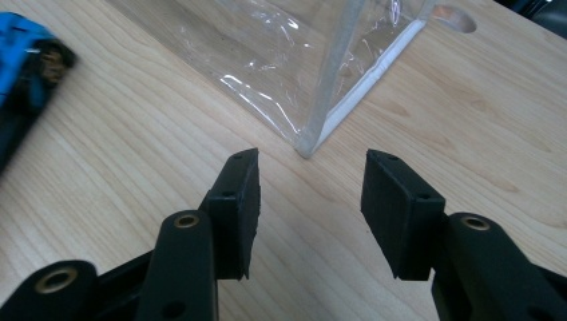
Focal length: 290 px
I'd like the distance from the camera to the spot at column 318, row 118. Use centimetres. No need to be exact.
15 centimetres.

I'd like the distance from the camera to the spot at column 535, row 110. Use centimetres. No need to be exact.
24 centimetres.

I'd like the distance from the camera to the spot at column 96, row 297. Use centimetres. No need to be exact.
6 centimetres.

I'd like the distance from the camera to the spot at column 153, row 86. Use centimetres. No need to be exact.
18 centimetres.

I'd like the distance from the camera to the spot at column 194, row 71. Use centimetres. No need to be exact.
19 centimetres.

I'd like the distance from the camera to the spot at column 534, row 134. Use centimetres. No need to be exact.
22 centimetres.

